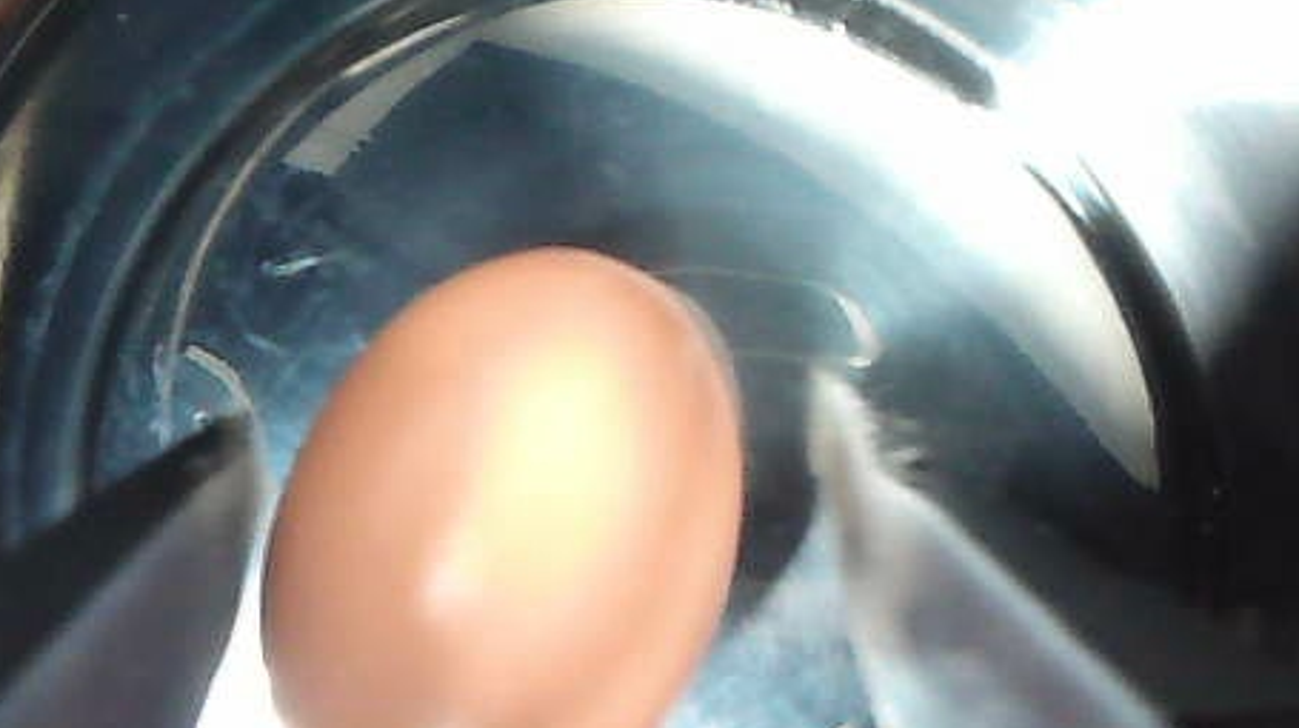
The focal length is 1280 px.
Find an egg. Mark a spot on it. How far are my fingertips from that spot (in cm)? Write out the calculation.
Where the fingertips would meet: at (550, 441), depth ≈ 13.4 cm
Egg: at (506, 532), depth ≈ 11.1 cm
Forward = object depth - fingertip depth = 11.1 - 13.4 = -2.3 cm
Right of the fingertips ≈ -0.4 cm
Down from the fingertips ≈ 0.3 cm
Total distance = √(forward² + right² + down²) = √((-2.3)² + (-0.4)² + 0.3²) = 2.4 cm
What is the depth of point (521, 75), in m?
0.168
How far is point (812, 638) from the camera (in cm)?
16.3
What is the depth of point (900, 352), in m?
0.164
